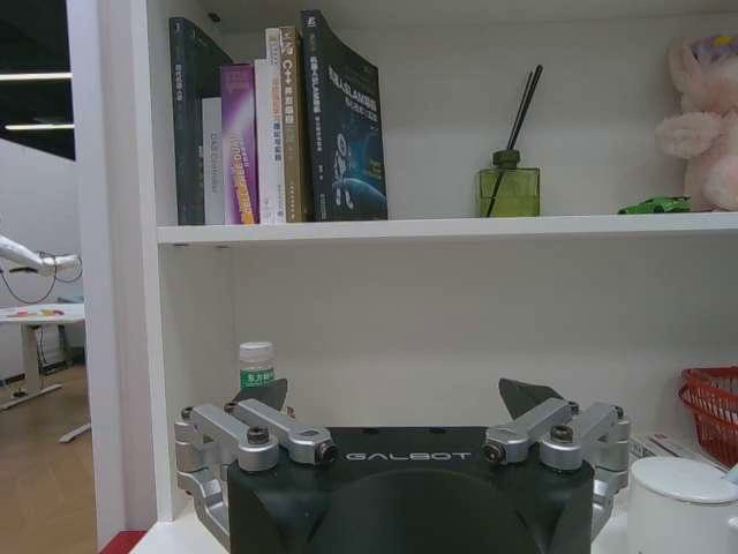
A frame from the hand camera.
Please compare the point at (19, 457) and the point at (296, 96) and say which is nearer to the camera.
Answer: the point at (296, 96)
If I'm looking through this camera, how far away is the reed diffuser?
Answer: 67.9 centimetres
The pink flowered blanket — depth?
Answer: not in this picture
